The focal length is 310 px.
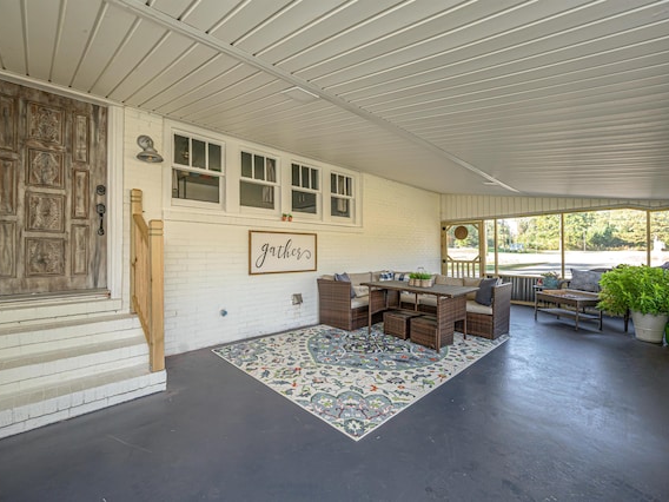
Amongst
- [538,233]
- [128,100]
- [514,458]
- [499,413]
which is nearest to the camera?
[514,458]

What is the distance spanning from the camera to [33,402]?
2455 millimetres

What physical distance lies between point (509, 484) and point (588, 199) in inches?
288

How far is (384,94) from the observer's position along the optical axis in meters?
2.90

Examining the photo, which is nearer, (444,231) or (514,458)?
(514,458)

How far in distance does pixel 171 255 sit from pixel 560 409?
14.8 ft

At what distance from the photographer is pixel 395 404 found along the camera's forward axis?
8.99 ft

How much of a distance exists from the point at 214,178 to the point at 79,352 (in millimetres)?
2717

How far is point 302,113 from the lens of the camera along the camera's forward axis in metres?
3.62

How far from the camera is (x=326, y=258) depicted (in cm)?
593

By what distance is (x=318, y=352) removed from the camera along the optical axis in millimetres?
4103

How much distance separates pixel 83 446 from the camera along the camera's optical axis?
7.32 ft

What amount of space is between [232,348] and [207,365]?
631 mm

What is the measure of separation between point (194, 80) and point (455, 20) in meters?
2.34

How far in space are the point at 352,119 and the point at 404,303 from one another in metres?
3.63

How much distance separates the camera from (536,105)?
2692 mm

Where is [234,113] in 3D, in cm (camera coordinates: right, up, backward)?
(-118, 163, -375)

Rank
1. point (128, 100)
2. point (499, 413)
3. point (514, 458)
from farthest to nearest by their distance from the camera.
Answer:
point (128, 100), point (499, 413), point (514, 458)

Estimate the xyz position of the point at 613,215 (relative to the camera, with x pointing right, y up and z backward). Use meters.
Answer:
(6.39, 0.82, -7.04)

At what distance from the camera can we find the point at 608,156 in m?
3.68

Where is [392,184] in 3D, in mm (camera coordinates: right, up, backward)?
(1404, 1591, -7458)

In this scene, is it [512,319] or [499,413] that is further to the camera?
[512,319]

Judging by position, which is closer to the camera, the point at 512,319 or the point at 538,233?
the point at 512,319
